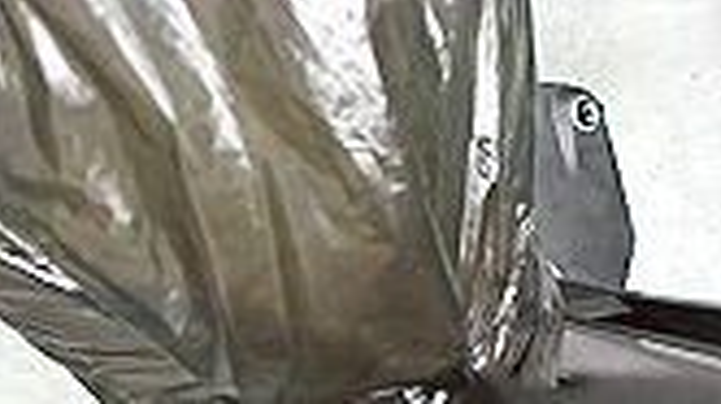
Input: Could you estimate how far the surface at column 605, row 141 is from the camera? Use millimeters. Roughly is fine.
Output: 537 millimeters.
Input: Tell me the distance from the viewpoint to the surface at column 475, row 188. Use millimeters. Roughly is fine.
Output: 137 millimeters.
Input: Can you tell how far the surface at column 614, row 76 is from the camera? Use millimeters. Roughly is fine.
Output: 1101 millimeters.
Input: Tell me how far into the scene the surface at column 618, row 23 sits, measured from the camera. Use millimeters. Roughly is fine.
Output: 1118 millimeters.
Input: If I'm looking through this camera, how far away is the surface at column 597, row 36? Use millimeters. Roughly is fine.
Output: 1089 millimeters.
Input: What's the depth of the surface at column 601, row 354 in this frame? Use millimeters. Roughly is fine.
Output: 237 millimeters.
Input: What depth would a depth sensor at the camera report for the surface at column 558, row 158? Use millimeters. Roughly is fine.
Output: 549 millimeters.
Input: Measure the straight-line distance from the surface at column 558, row 158 to the surface at column 618, row 23. Use millimeters. Roughly is fine.
Output: 859 millimeters.
